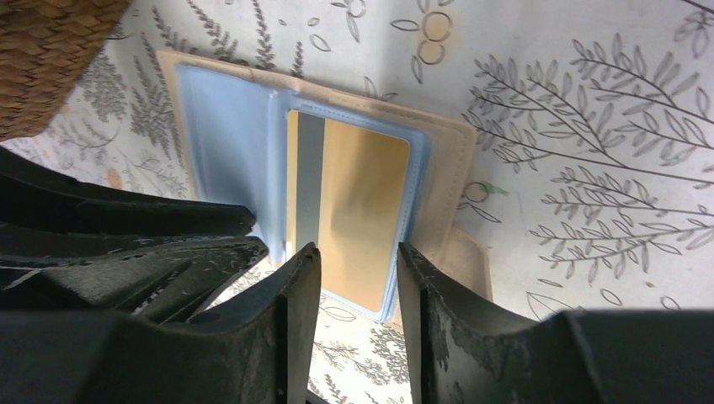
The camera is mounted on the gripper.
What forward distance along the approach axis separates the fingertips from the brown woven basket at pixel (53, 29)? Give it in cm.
10.3
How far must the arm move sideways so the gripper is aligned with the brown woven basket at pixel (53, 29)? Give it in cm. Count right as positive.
-15.4
